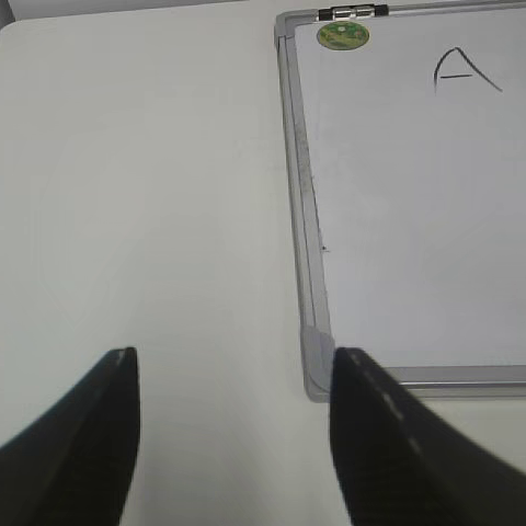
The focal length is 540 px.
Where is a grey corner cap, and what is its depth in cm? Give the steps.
Pixel: (318, 344)
Opposite edges: (317, 330), (317, 401)
Apparent size = 401 - 330 = 71 px
True size: about 4.9 cm
Distance = focal length * true size / apparent size = 540 * 4.9 / 71 = 37.3 cm
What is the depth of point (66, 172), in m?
0.504
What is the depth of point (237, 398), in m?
0.359
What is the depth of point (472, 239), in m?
0.414
